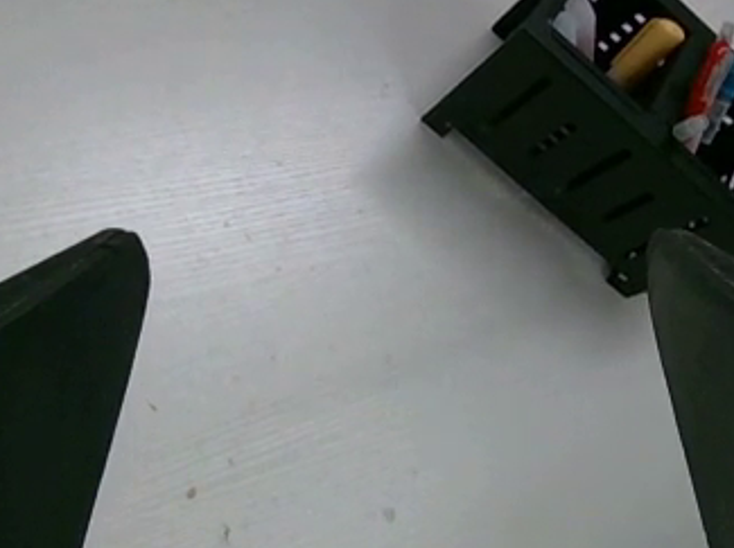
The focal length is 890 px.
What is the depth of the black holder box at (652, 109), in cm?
54.7
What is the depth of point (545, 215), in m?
0.59
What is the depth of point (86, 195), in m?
0.47
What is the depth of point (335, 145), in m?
0.55
